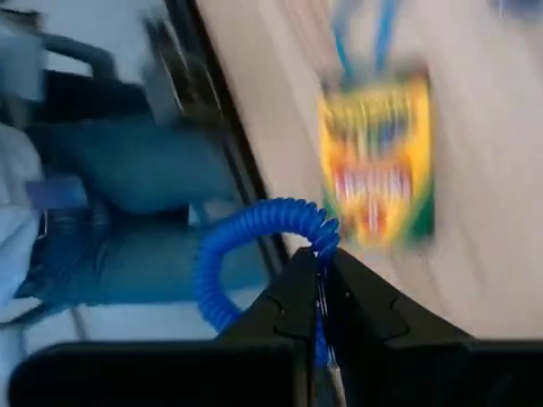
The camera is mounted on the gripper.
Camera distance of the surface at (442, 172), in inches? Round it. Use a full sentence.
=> The camera is separated from the surface at (442, 172) by 9 inches.
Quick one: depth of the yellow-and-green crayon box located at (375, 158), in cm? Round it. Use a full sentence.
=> Measured from the camera, the yellow-and-green crayon box located at (375, 158) is 24 centimeters away.
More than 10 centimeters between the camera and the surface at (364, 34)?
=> Yep
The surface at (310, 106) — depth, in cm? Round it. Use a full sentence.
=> The camera sees the surface at (310, 106) at a depth of 26 centimeters.
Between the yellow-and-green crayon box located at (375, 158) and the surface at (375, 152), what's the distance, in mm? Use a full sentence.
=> The yellow-and-green crayon box located at (375, 158) and the surface at (375, 152) are 4 millimeters apart.
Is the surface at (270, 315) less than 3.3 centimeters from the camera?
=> Nope
